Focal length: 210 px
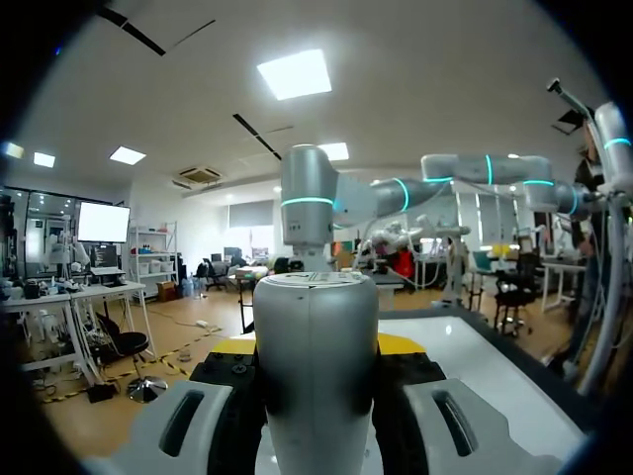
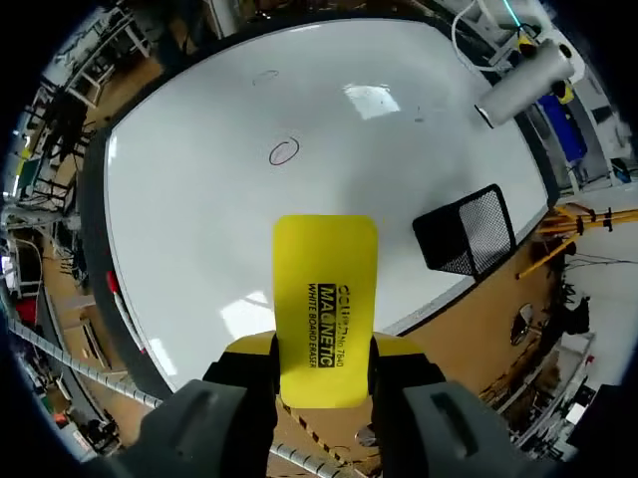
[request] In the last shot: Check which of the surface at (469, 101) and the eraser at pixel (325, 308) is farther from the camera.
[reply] surface at (469, 101)
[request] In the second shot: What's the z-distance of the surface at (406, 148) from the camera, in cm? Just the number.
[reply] 25
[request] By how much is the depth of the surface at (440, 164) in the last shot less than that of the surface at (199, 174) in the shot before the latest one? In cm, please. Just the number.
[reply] 326
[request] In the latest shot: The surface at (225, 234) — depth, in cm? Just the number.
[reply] 24
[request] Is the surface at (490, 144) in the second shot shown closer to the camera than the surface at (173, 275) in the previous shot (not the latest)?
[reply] yes
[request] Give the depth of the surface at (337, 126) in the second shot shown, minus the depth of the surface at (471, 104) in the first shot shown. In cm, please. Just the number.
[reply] -131
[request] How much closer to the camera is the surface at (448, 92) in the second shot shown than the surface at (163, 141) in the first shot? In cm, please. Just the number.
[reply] 180
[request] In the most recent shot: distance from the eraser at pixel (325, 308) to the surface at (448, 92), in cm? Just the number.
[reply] 42
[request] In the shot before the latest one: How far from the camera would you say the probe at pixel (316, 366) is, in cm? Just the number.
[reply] 7
